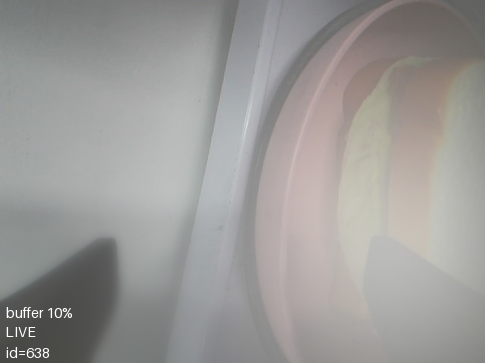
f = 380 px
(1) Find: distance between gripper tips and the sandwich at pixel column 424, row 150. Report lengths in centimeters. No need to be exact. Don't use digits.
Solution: nine centimetres
